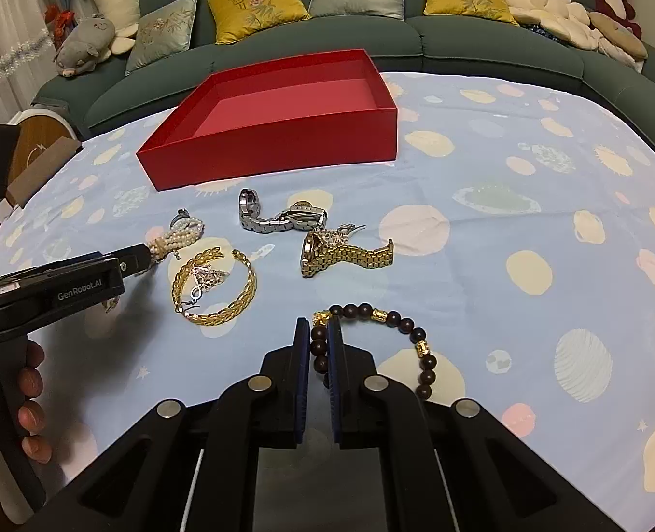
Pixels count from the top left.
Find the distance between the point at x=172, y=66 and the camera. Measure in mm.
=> 844 mm
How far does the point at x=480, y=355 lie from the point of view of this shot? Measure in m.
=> 0.134 m
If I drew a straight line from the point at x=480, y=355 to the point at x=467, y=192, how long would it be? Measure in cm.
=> 12.8 cm
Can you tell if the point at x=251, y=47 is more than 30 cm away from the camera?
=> Yes
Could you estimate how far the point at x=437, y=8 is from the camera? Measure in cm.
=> 82.0 cm
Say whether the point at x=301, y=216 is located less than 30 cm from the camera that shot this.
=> Yes
